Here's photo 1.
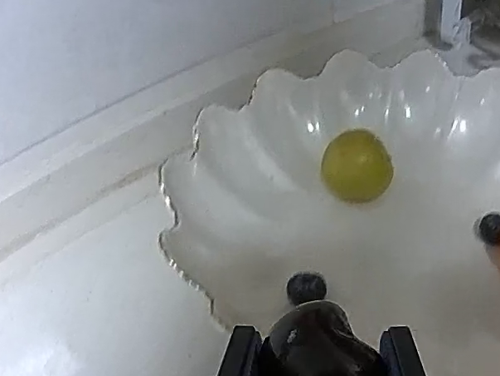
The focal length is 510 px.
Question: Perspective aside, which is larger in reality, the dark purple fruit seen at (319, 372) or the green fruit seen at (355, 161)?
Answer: green fruit

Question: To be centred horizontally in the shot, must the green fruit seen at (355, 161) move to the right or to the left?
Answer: left

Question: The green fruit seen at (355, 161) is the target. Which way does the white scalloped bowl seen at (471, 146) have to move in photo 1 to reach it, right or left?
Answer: left

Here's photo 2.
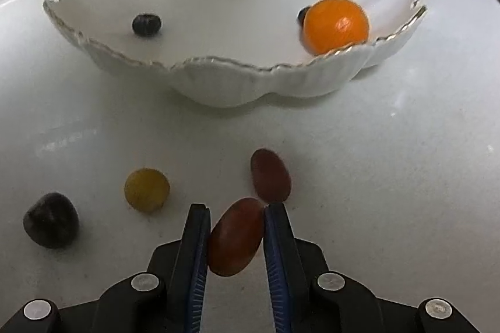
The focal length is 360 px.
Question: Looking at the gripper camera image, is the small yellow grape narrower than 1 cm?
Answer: No.

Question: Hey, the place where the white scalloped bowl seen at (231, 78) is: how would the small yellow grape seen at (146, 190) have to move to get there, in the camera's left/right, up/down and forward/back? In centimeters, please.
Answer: right by 4.1 / up by 5.2 / back by 1.2

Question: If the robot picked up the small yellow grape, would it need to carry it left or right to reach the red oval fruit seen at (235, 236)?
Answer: right

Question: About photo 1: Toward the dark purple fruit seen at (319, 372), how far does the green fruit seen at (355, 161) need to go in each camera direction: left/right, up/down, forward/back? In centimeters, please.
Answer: left by 2.3 / down by 6.5 / back by 22.3

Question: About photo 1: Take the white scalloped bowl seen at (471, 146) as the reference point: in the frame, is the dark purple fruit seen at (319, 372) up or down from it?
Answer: down

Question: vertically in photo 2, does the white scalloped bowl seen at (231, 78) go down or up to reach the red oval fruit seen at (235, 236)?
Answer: down

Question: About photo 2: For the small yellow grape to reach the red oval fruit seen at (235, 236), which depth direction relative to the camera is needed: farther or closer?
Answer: closer

